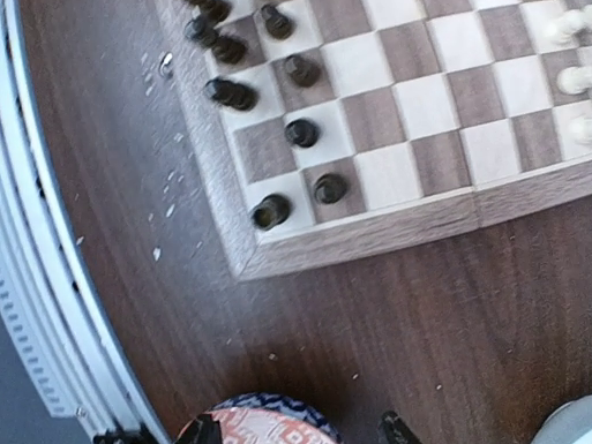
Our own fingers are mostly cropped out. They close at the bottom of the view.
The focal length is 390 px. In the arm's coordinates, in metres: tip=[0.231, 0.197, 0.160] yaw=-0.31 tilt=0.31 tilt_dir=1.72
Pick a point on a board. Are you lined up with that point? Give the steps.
Board: pixel (443, 115)
Spot straight below the gripper: (329, 276)
Gap right in the picture: about 0.062 m
Gap up in the picture: about 0.094 m
Picture right, in the arm's axes = (cos(yaw), sin(yaw)) = (cos(-0.31), sin(-0.31)) = (0.952, -0.305)
Picture up, in the arm's axes = (-sin(yaw), cos(yaw)) = (0.305, 0.952)
Move = gap right * picture right + gap up * picture up = 0.062 * (0.952, -0.305) + 0.094 * (0.305, 0.952) = (0.088, 0.071) m
Goal = tip + move = (0.231, 0.197) + (0.088, 0.071) = (0.319, 0.268) m
Length of the move = sqrt(0.088^2 + 0.071^2) = 0.113 m
Lined up (within 0.02 m)? 0.113 >= 0.02, so no
